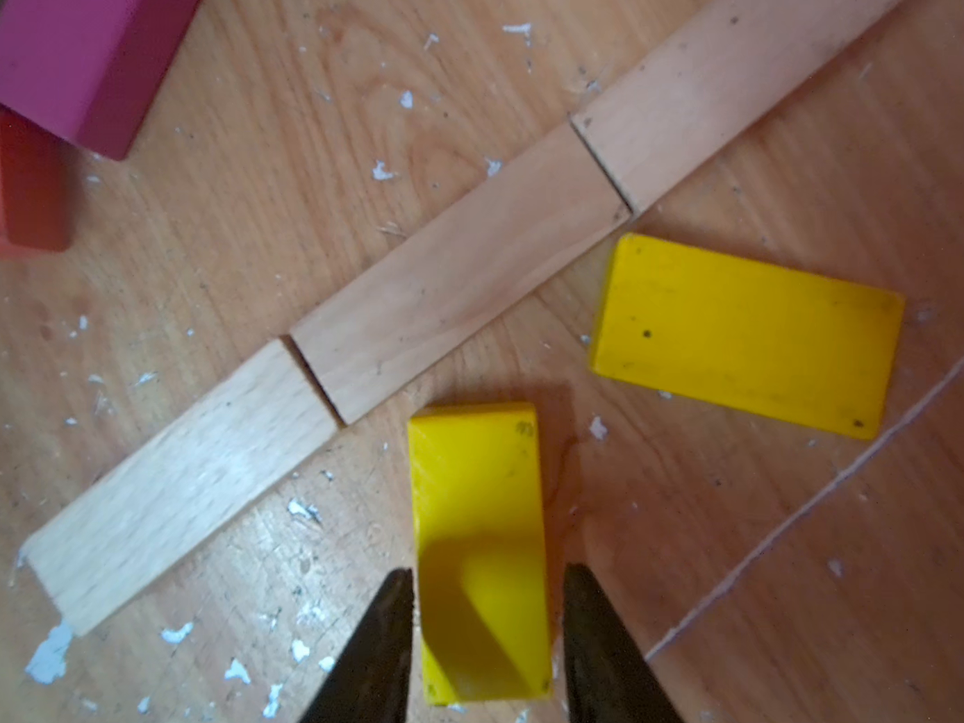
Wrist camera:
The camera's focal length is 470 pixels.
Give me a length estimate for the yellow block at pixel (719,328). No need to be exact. approximately 0.06 m
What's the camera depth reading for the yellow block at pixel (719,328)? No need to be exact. approximately 0.10 m
